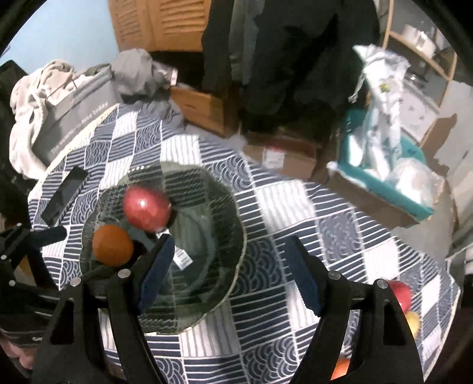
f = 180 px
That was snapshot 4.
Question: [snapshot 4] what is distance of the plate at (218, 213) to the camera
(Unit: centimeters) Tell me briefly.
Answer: About 25.7 cm.

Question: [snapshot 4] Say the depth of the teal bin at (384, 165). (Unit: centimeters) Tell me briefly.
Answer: I'd say 34.2 cm.

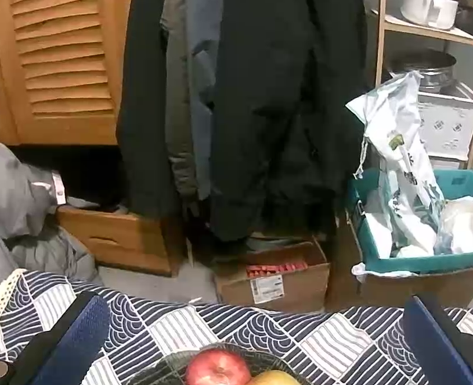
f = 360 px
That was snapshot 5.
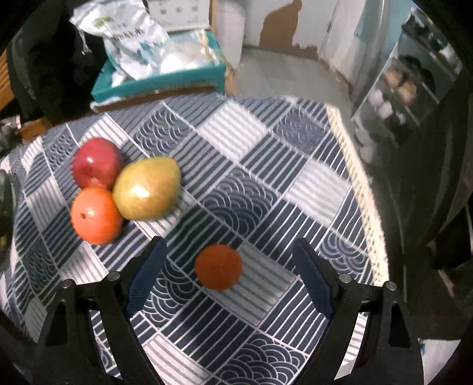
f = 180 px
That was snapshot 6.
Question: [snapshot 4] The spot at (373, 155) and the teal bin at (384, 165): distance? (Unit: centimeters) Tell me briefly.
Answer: About 4.4 cm.

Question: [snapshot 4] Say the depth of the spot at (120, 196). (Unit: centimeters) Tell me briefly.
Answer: I'd estimate 28.7 cm.

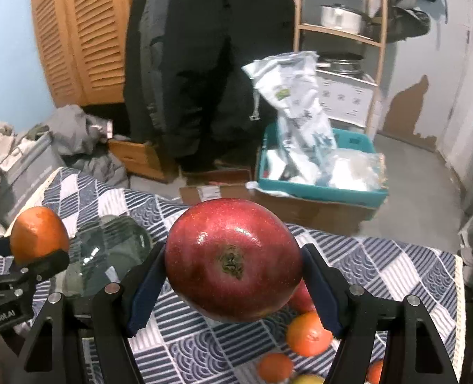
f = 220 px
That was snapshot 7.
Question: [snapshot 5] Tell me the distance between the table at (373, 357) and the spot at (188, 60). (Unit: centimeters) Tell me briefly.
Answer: The distance is about 51.9 cm.

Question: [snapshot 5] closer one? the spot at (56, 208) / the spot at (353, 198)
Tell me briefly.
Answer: The spot at (353, 198) is closer to the camera.

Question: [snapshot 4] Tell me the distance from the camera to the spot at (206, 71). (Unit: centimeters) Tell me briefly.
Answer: 48.7 cm, roughly.

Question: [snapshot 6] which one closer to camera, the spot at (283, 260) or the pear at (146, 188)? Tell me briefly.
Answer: It looks like the pear at (146, 188) is nearer.

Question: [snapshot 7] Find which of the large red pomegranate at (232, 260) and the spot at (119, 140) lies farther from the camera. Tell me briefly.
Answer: The spot at (119, 140) is further.

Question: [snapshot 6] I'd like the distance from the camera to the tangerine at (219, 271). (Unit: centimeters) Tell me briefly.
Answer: The tangerine at (219, 271) sits about 15.0 cm away.

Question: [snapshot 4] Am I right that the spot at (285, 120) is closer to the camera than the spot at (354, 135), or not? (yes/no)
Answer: No.

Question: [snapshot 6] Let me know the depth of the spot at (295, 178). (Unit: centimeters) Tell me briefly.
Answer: 22.6 cm or so.

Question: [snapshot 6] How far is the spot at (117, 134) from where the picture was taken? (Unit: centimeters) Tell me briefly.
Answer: About 23.2 cm from the camera.

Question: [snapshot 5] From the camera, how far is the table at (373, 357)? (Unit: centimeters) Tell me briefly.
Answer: It's about 39.2 cm away.

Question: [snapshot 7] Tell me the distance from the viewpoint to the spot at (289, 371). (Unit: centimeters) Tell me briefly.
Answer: Looks like 19.6 cm.

